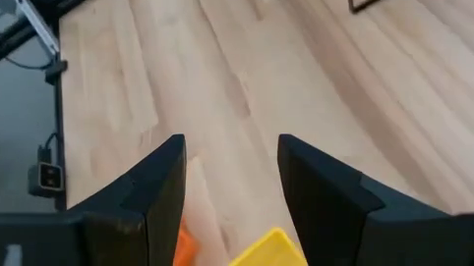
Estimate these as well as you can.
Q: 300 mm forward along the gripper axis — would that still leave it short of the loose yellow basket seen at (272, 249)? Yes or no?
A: no
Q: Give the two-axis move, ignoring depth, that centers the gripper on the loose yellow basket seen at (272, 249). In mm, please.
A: 58 right, 212 down
